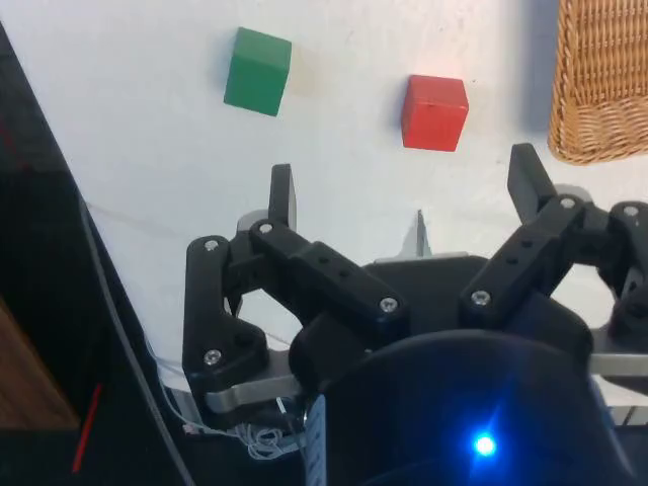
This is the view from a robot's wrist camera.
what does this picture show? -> it shows an open black robot gripper above a white table with two colored blocks and a wicker basket.
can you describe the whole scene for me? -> a black robot gripper with a glowing blue light is open over a white tabletop. a green block and a red block sit on the table, with part of a wicker basket at the right edge. off the left side of the table it's dark, with some cables visible.
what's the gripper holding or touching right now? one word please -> nothing
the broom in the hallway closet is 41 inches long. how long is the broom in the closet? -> the broom is 41 inches long.
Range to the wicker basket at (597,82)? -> around 56.4 cm
